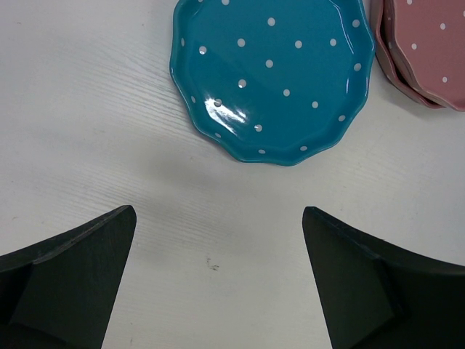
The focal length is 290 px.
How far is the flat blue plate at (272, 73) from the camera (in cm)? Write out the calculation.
Real size ≈ 18.9 cm
Opposite edges: (174, 82), (369, 82)
Size in the image = 369 - 174 = 195 px
Distance from the camera = focal length * real size / size in the image = 290 * 18.9 / 195 = 28.1 cm
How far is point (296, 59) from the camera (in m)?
0.274
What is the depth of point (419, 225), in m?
0.347
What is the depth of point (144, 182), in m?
0.274
